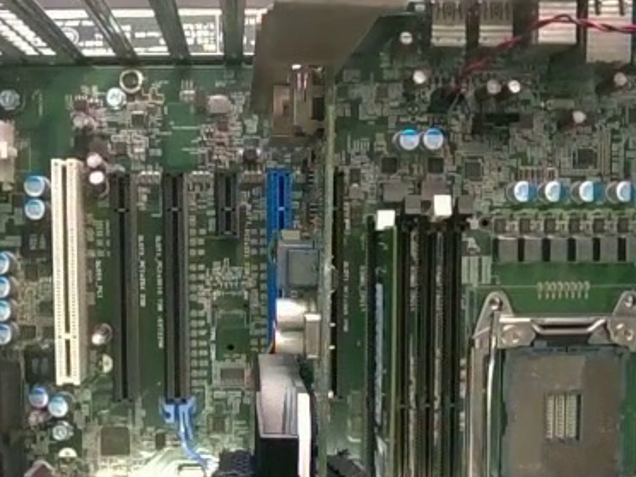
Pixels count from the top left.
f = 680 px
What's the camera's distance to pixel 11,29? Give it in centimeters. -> 21.2 centimeters
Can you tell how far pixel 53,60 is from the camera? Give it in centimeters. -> 25.2 centimeters
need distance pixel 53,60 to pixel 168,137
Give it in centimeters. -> 5.2 centimeters
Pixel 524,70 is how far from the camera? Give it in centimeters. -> 27.7 centimeters
